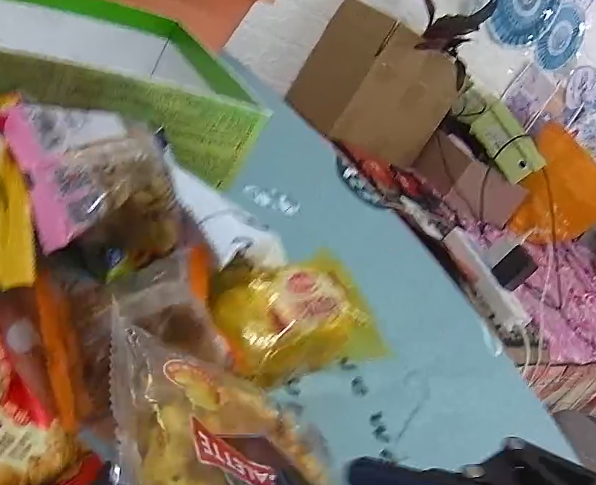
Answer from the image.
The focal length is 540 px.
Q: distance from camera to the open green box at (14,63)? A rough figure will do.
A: 234 millimeters
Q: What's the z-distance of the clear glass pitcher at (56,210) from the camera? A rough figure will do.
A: I can't answer that: there isn't a clear glass pitcher in the photo.
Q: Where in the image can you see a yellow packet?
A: (298,316)
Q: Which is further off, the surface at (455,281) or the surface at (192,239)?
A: The surface at (455,281)
